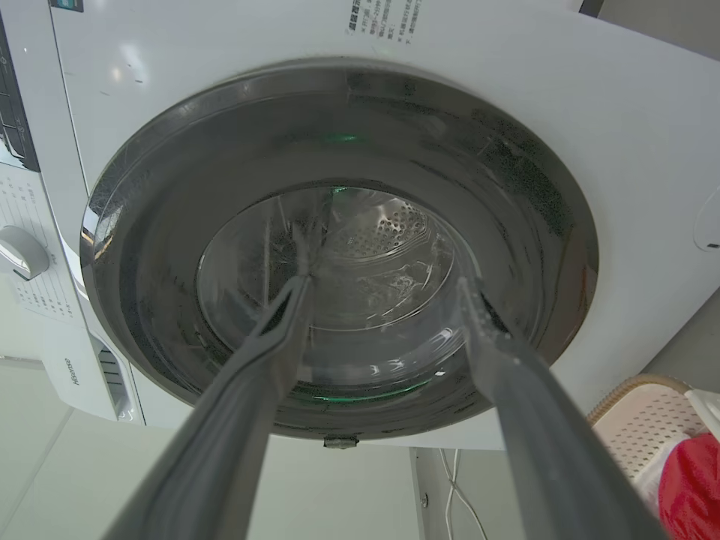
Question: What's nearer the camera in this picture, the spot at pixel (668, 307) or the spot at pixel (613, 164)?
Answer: the spot at pixel (613, 164)

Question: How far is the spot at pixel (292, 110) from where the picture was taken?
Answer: 23.4 centimeters

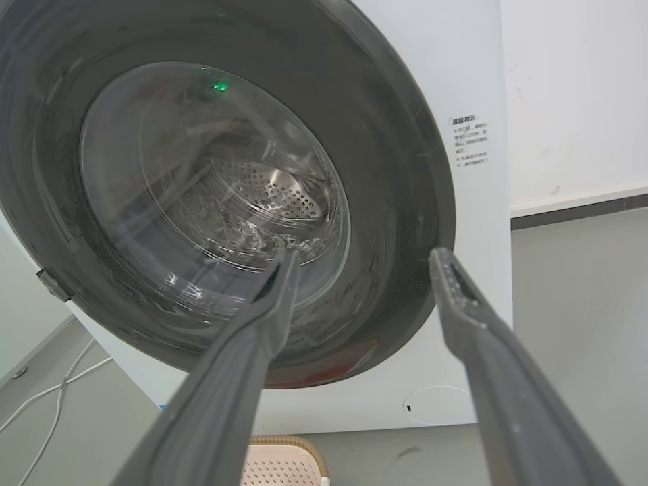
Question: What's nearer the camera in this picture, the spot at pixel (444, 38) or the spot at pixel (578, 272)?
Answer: the spot at pixel (444, 38)

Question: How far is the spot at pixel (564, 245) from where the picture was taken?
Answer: 82.4 centimeters

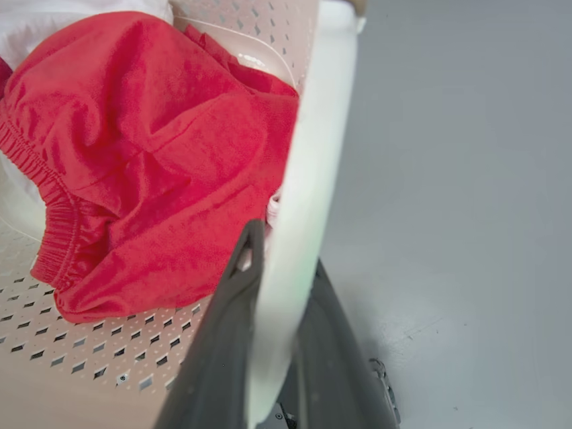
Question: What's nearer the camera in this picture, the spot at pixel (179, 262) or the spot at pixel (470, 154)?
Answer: the spot at pixel (179, 262)

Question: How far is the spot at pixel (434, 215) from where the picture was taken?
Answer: 45.2 centimeters

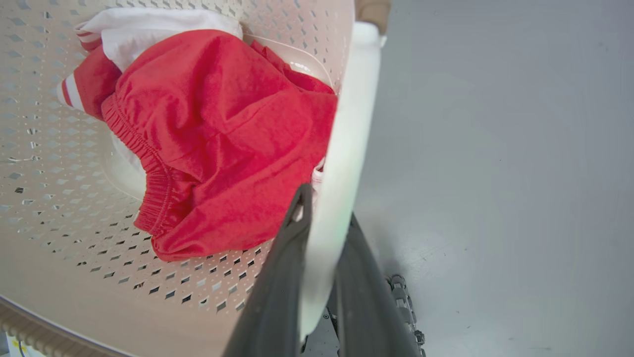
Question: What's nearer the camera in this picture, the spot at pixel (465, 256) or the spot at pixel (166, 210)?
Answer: the spot at pixel (166, 210)

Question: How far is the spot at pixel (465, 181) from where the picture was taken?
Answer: 40.2 centimeters

